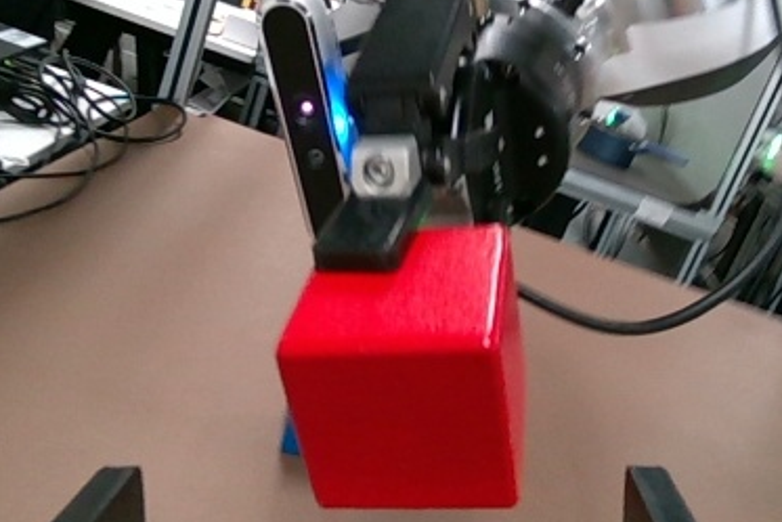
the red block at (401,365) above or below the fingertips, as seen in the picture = above
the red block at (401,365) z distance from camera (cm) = 27.2
